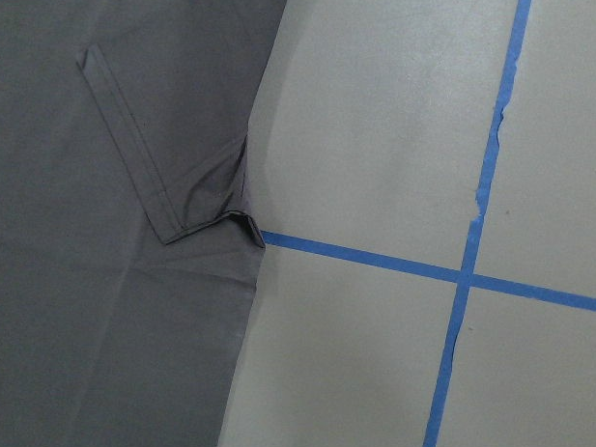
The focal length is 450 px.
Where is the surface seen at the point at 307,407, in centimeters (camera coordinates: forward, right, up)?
(36.0, 0.8, -14.8)

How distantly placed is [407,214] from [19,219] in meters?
0.321

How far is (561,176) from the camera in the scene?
1.136ft

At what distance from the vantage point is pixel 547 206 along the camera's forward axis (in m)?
0.347

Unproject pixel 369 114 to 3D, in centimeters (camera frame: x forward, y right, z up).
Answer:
(35.8, 5.7, 8.8)

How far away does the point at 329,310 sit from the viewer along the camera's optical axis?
0.359 m

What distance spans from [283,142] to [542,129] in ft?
0.667

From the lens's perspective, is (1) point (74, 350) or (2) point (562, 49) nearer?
(2) point (562, 49)

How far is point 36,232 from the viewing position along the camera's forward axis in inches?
14.72

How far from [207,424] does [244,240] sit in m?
0.153

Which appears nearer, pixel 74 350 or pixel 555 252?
pixel 555 252

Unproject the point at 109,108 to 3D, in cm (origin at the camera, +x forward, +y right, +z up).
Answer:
(37.0, -15.6, 9.5)

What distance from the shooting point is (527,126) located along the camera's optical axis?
0.348m

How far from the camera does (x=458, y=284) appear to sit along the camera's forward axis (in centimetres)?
35.2

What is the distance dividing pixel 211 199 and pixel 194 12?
0.155m

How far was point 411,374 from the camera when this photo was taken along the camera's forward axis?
1.162 ft

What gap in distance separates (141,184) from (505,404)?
0.338 m

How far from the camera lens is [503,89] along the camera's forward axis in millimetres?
350

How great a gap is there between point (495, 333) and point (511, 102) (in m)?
0.181

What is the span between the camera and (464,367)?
0.351m
